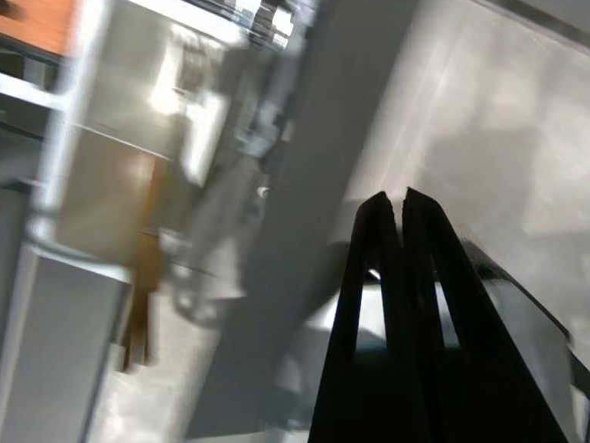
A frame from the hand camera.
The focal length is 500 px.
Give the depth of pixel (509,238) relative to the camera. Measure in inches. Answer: roughly 35.9 in
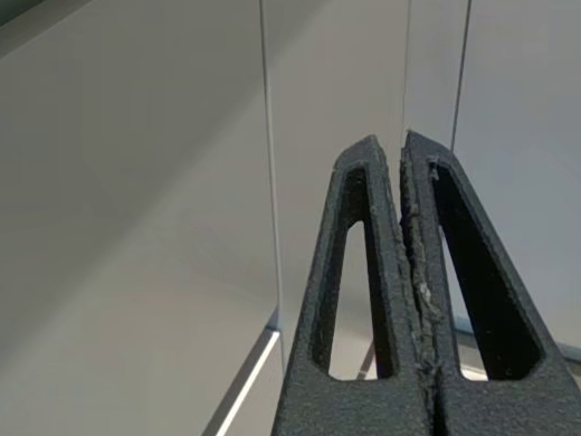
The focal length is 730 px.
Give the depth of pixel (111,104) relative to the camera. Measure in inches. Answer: roughly 12.5 in
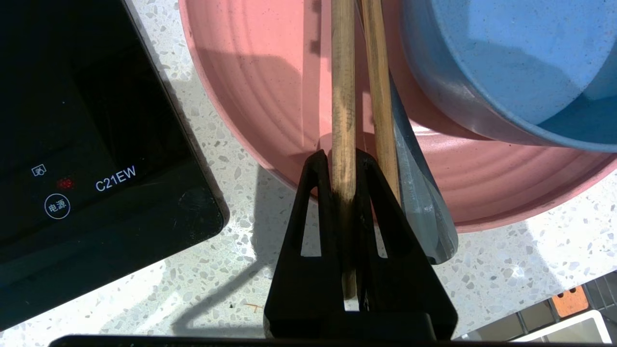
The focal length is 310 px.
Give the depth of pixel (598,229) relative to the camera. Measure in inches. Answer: roughly 5.8 in
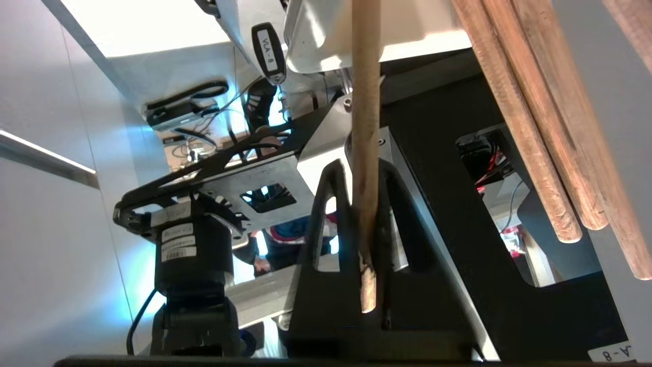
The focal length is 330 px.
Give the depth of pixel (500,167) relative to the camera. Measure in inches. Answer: roughly 15.6 in
